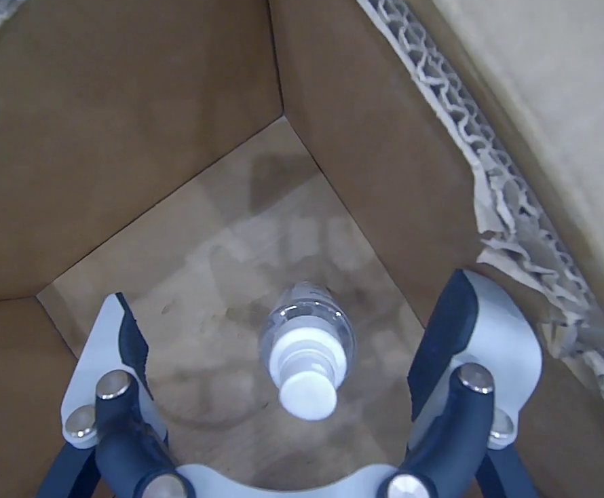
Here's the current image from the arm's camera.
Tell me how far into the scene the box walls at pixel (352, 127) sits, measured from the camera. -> Maybe 13.0 cm.
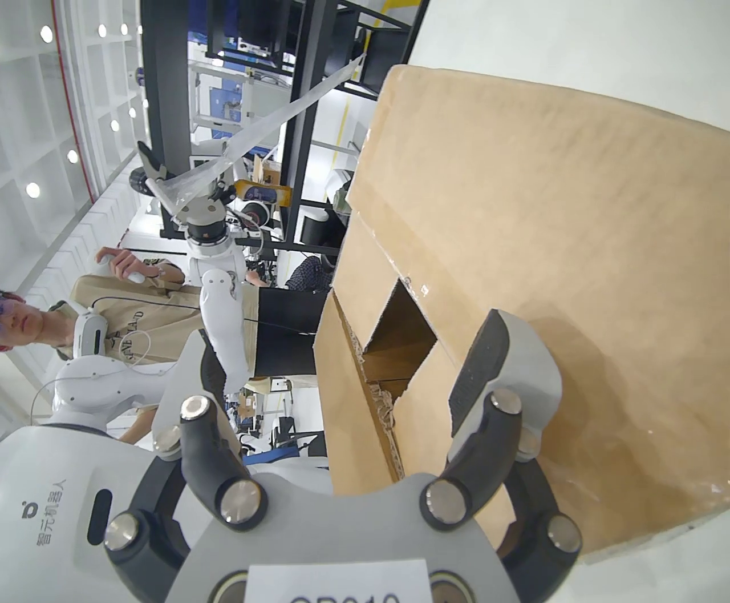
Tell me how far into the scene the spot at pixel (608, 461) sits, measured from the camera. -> Maybe 8.1 cm.
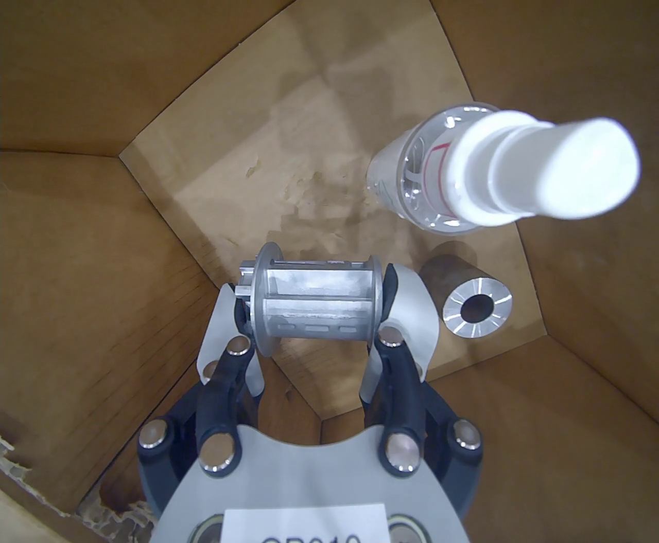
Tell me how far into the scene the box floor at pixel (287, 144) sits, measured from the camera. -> Maybe 16.3 cm.
